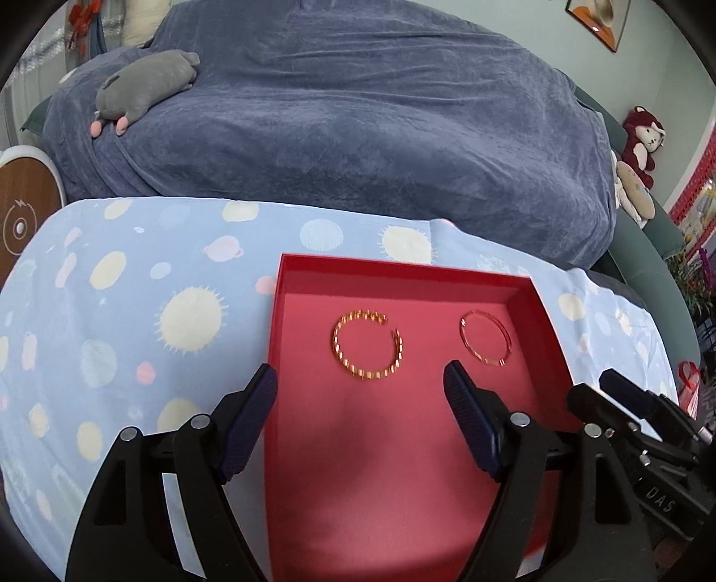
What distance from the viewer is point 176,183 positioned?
606mm

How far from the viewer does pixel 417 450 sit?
17.5 cm

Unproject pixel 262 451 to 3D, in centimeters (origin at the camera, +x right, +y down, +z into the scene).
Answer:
(-6.5, 10.9, 15.6)

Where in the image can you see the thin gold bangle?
[490,361]

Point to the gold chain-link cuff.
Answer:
(336, 347)

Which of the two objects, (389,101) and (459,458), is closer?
(459,458)

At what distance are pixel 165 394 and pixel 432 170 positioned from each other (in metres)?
0.730

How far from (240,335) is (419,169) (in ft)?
2.078

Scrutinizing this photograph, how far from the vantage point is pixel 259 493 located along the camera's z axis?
0.137 m

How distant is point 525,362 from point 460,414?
0.198 m

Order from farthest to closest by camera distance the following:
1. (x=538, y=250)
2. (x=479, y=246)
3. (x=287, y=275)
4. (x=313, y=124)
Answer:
(x=538, y=250)
(x=313, y=124)
(x=479, y=246)
(x=287, y=275)

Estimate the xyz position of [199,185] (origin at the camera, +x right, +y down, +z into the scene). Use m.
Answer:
(-0.438, -0.290, 0.627)

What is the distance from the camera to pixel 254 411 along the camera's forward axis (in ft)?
0.285

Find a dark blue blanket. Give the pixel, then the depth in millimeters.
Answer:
(358, 134), 617 millimeters

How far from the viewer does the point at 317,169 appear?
25.11 inches

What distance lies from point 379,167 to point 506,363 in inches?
22.65

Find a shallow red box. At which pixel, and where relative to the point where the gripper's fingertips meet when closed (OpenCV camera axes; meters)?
(401,269), offset (0.035, -0.052, 0.090)

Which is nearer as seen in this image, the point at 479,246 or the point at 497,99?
the point at 479,246

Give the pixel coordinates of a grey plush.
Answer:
(143,85)

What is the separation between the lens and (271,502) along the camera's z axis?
0.106m

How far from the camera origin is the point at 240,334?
0.205m

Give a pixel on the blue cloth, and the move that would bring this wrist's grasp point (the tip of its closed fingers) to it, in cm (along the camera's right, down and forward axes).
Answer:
[134,313], offset (-20.4, -1.4, 5.9)

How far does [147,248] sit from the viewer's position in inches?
9.18
